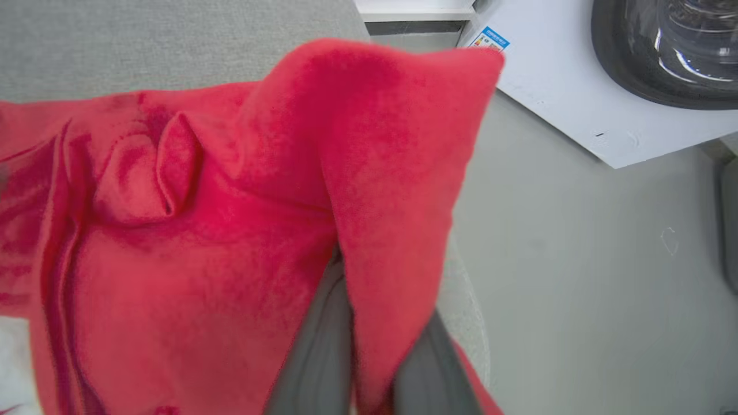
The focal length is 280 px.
Q1. Based on this photo, what's the distance between the spot at pixel x=208, y=37 and the spot at pixel x=83, y=86, in centimetres?
A1. Approximately 7.1 cm.

Q2. Now find how far the spot at pixel x=185, y=34 is from the spot at pixel x=583, y=29. (in centimetres)
A2. Approximately 70.1 cm.

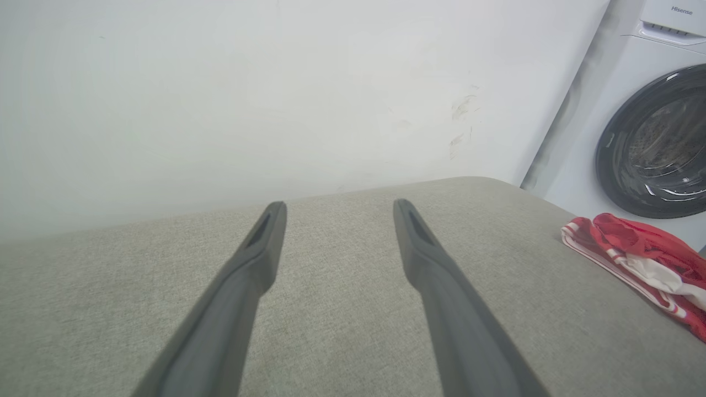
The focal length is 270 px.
Q3. Based on this photo, what's the distance between the scuffed white wall located at x=221, y=83 and the spot at pixel x=411, y=36, in centimetres?
A3. Approximately 38.3 cm.

Q4. Now find how far the spot at pixel x=293, y=150 is from the spot at pixel x=464, y=159. (in centimetres)
A4. Approximately 52.2 cm.

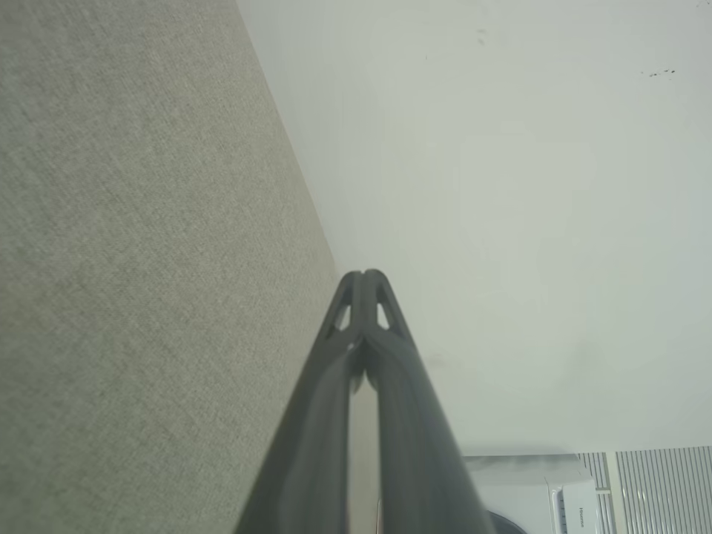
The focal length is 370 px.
Q5. Based on this photo, what's the distance between the spot at pixel x=553, y=345 and the white appliance located at x=538, y=497, in centimetres?
A5. Approximately 52.4 cm.

Q6. Now find how far the spot at pixel x=351, y=94 is from the spot at pixel x=495, y=18. (in centimetres)
A6. Approximately 23.4 cm.

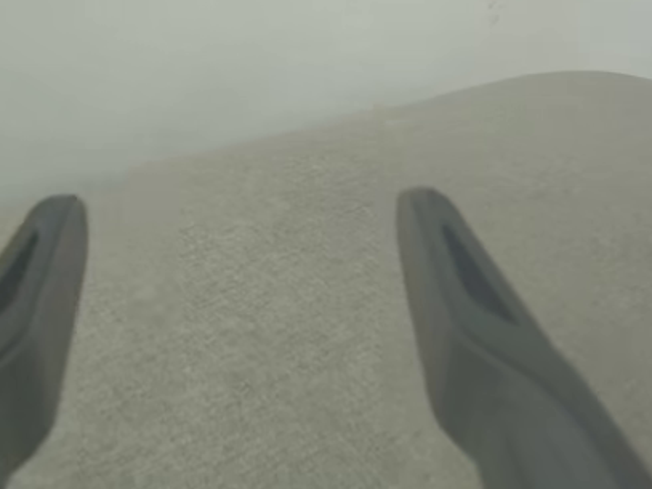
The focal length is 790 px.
Q7. Based on this photo, what's the distance between the spot at pixel x=301, y=432 and the spot at pixel x=255, y=74, in centimetres?
A7. Approximately 41.2 cm.

Q8. Now find how far the spot at pixel x=141, y=175 is from the spot at pixel x=204, y=60. (in centimetres)
A8. Approximately 23.0 cm.

